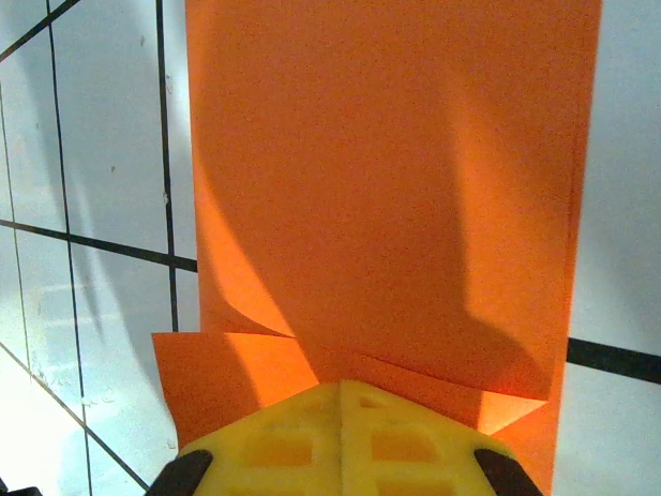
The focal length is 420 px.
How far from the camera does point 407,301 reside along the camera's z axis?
0.266 ft

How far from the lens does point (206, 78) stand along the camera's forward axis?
0.369 feet

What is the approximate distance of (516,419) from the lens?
0.229 feet

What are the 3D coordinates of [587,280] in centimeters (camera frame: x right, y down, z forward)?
(3.8, 0.5, 6.2)

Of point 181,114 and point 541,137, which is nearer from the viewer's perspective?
point 541,137

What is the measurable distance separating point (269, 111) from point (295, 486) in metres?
0.077

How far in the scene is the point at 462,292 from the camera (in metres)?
0.074

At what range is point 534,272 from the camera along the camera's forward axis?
0.066 meters

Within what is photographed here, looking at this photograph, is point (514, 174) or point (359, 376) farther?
point (359, 376)

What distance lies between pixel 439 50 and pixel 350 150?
0.025 metres

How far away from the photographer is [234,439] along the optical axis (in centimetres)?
6.7

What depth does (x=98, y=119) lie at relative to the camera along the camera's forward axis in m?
0.168

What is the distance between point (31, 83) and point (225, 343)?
7.78 inches

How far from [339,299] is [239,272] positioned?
34mm

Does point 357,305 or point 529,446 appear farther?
point 357,305

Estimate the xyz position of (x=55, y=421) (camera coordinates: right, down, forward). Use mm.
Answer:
(-170, 107, 258)

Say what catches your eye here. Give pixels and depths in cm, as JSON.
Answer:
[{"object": "paper", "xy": [395, 181], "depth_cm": 8.0}]

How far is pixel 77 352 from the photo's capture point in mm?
215
